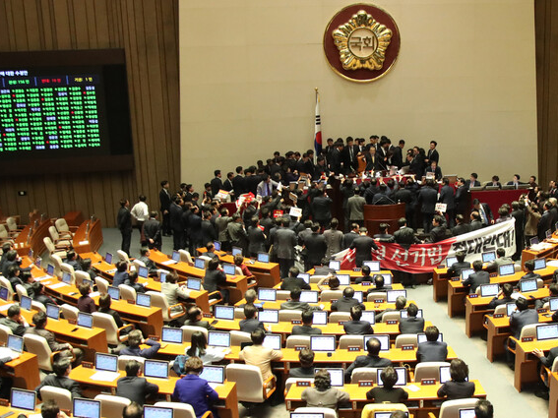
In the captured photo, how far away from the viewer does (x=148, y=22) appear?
20.1m

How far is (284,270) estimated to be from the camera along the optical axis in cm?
1482

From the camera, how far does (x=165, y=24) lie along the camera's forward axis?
20245 mm

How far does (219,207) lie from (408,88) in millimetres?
6845

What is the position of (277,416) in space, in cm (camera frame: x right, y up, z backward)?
(-2, -267, -927)

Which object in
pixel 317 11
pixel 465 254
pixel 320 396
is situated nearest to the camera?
pixel 320 396

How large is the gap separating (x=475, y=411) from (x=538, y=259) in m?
7.41

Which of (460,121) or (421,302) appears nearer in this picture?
(421,302)

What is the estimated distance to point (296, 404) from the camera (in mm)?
8530

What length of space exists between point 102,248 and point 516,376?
12054 mm

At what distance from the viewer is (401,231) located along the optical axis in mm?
14293

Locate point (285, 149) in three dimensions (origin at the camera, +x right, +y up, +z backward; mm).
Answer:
(204, 1716, -20609)

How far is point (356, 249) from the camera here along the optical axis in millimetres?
14262

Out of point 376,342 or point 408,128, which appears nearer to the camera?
point 376,342

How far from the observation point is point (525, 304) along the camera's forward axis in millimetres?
9919

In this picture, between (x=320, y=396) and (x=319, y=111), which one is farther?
(x=319, y=111)

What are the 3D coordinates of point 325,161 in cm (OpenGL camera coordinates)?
(122, 124, -1883)

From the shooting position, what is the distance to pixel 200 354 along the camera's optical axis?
9.19 metres

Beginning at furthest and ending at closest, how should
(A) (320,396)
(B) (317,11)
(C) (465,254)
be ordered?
1. (B) (317,11)
2. (C) (465,254)
3. (A) (320,396)

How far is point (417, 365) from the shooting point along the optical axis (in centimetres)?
836

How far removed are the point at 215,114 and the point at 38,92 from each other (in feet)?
15.0

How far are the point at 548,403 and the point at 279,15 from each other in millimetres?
13575

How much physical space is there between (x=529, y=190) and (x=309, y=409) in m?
11.3
